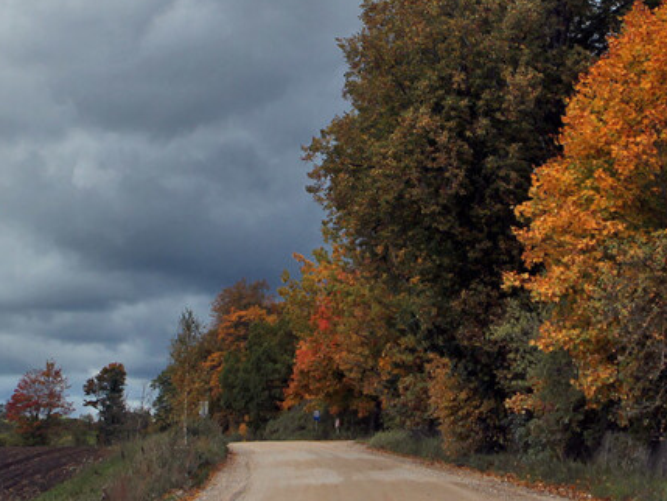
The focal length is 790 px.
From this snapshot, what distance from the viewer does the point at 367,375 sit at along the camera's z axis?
137 feet

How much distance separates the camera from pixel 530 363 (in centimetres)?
1996

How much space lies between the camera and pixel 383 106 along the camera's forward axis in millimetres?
23382

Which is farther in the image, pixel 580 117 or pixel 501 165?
pixel 501 165

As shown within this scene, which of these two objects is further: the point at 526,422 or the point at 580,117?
the point at 526,422

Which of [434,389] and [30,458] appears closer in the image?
[434,389]

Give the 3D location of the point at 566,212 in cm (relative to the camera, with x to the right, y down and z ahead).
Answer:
(472, -77, 1618)

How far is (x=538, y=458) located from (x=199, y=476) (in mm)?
9681

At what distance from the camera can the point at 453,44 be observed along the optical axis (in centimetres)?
2140

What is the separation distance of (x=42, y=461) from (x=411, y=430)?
18299 mm

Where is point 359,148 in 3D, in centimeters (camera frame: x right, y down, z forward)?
(81, -316, 2465)

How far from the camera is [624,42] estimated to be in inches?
678

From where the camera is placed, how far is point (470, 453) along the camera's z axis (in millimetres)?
26435

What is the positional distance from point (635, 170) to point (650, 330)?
3.72 metres

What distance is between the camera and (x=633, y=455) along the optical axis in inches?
680

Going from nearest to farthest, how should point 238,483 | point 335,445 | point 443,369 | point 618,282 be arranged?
point 618,282 < point 238,483 < point 443,369 < point 335,445

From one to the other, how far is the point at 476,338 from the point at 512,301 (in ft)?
11.0

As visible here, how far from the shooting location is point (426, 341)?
26.9 m

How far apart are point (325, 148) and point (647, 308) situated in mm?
13508

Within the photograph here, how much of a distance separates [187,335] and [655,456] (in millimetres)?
27184

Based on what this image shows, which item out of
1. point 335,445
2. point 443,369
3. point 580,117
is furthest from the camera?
point 335,445

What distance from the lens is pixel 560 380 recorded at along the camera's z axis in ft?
61.4

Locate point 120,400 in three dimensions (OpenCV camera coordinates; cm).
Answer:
(-1507, 1061, 5522)
